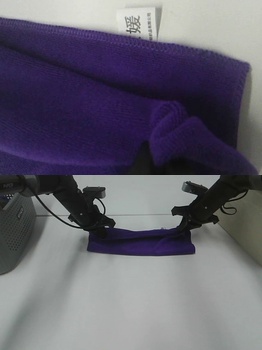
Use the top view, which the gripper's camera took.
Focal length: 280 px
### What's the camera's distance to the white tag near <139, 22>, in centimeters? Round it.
Around 15 centimeters

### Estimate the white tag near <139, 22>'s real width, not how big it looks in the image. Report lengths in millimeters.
Around 16 millimeters

